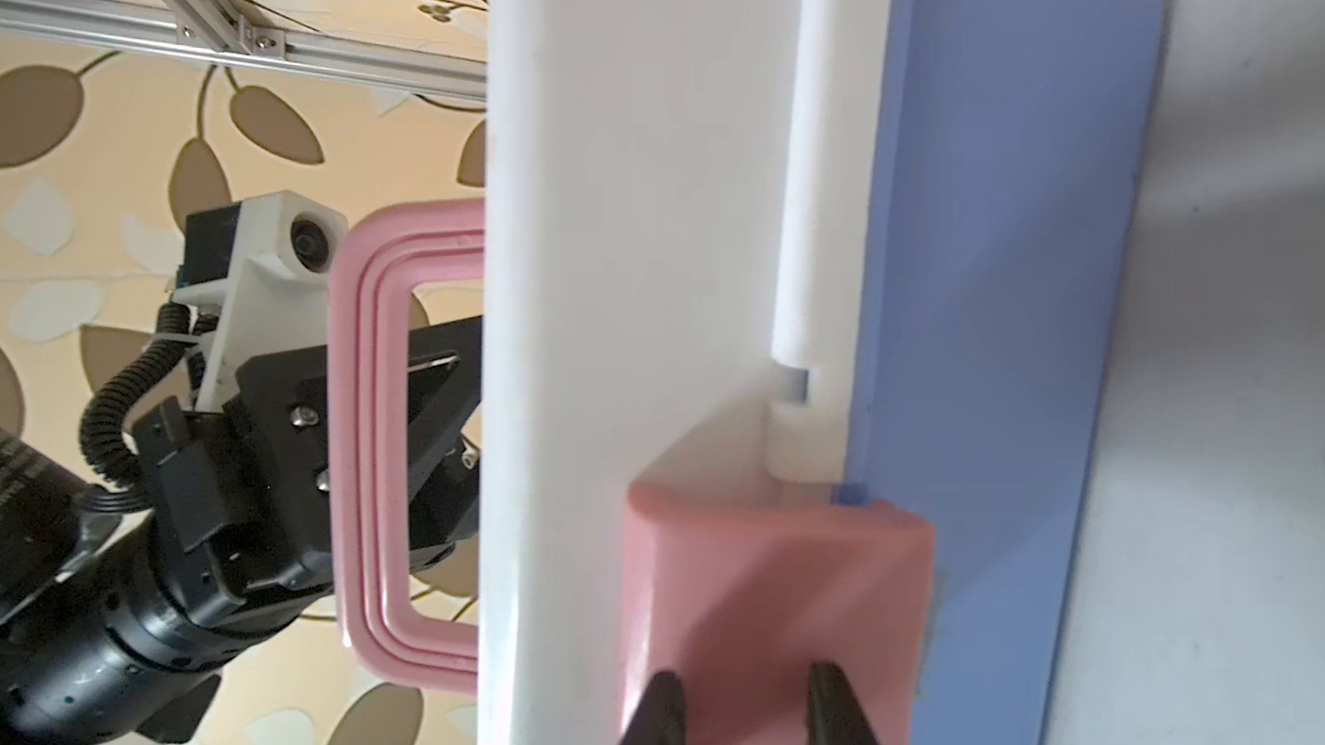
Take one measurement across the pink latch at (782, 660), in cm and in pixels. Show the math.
Real span ≈ 4.2 cm
Opposite edges: (622, 647), (918, 672)
Span in the image = √((918 − 622)² + (672 − 647)²) = 297 px
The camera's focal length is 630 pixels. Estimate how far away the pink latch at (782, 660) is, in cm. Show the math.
Depth = focal length × real span ÷ span in the image = 630 × 4.2 ÷ 297 = 8.9 cm
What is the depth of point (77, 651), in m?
0.213
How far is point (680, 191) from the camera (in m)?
0.101
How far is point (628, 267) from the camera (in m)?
0.102
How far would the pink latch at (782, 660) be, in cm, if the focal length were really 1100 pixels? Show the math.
Depth = focal length × real span ÷ span in the image = 1100 × 4.2 ÷ 297 = 15.6 cm
